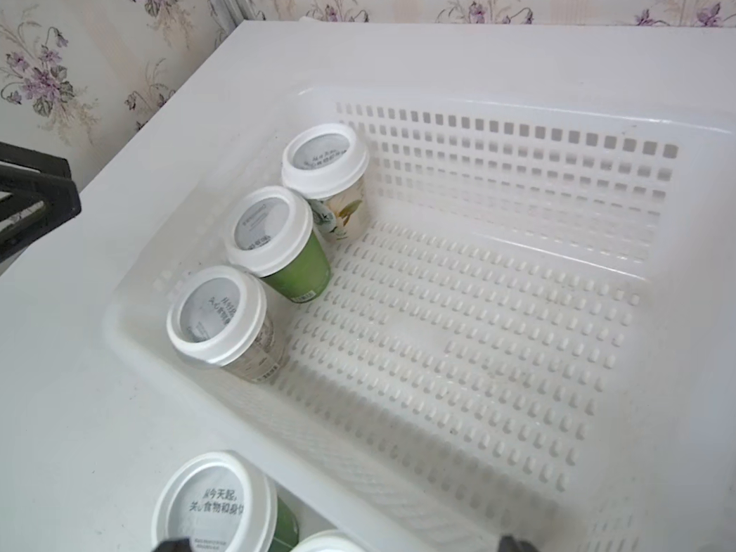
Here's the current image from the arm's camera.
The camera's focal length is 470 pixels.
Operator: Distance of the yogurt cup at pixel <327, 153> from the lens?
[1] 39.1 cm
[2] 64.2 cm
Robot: [1] 39.1 cm
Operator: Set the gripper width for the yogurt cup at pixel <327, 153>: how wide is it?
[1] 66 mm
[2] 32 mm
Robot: [1] 66 mm
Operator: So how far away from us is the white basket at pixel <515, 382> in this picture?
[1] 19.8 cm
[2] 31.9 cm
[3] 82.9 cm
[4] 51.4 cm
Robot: [2] 31.9 cm
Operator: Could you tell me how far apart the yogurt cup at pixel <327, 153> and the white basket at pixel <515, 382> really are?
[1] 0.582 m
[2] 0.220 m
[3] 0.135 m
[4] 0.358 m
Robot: [2] 0.220 m
